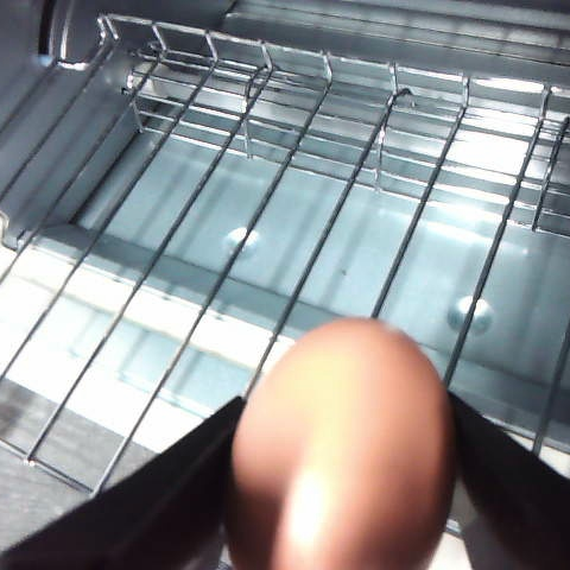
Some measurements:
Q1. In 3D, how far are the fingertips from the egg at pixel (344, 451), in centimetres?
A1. About 4.0 centimetres.

